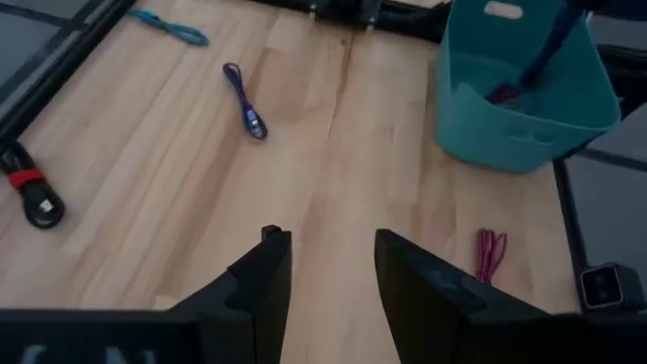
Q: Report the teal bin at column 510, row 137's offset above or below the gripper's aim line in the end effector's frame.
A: down 3.1 cm
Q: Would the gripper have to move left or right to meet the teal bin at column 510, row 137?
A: right
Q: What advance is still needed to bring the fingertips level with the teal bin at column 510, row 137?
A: 32.7 cm
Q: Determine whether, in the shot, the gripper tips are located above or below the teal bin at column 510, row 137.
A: below
